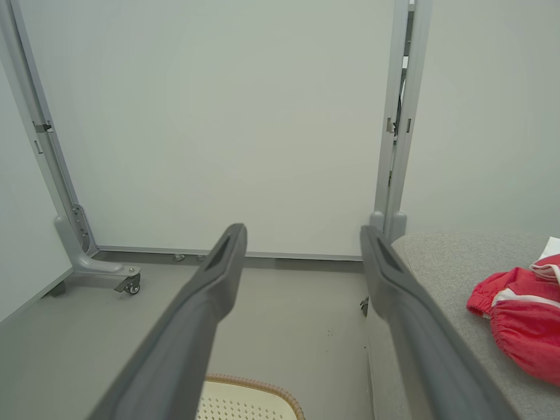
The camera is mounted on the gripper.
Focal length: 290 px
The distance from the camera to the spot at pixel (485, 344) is 10.9 inches.
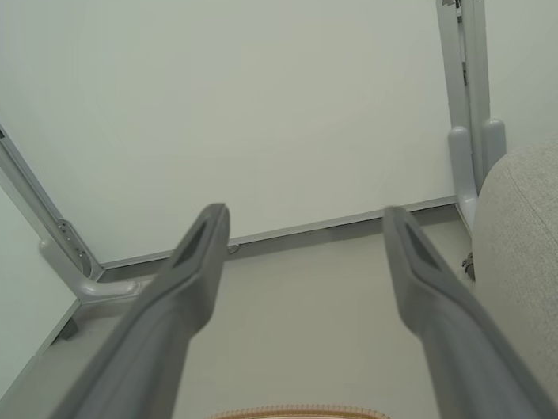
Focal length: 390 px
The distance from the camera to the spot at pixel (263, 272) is 37.5 inches.
